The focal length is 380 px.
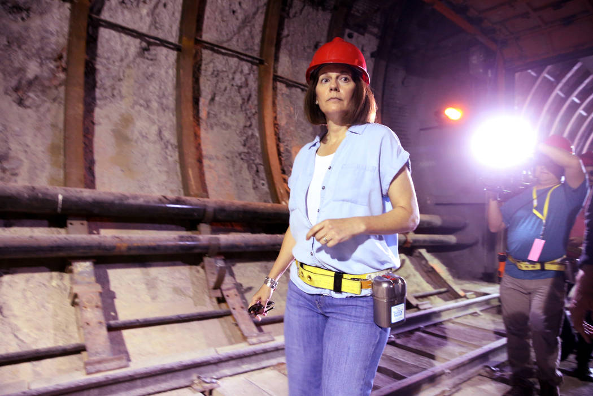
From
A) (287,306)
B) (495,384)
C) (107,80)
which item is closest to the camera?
(287,306)

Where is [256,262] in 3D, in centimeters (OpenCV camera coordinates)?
(-42, 68, 403)

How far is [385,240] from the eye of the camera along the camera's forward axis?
1392 millimetres

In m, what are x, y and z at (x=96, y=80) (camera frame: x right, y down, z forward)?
(-1.98, -1.16, 3.79)

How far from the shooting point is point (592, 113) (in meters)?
9.45

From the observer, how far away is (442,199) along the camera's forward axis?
6.83 meters

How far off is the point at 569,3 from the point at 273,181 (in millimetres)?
4429

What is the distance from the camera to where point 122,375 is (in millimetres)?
2277

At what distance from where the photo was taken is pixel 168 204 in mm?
3414

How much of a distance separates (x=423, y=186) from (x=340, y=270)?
6.07 meters

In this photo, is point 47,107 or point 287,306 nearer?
point 287,306

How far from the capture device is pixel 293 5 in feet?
17.5

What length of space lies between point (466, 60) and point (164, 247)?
5.87 m

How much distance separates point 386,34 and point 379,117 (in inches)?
54.2

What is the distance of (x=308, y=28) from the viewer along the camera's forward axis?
5.58 metres

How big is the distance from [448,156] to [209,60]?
4.39 m

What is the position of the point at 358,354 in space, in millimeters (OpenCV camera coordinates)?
(205, 516, 1261)

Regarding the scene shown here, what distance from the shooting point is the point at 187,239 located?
3377 mm

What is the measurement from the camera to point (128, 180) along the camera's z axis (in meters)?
3.68

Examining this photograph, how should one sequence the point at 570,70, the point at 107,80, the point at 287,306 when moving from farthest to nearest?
1. the point at 570,70
2. the point at 107,80
3. the point at 287,306

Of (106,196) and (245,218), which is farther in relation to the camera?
(245,218)

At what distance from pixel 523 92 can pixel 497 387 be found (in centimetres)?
598

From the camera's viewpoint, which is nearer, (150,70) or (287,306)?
(287,306)
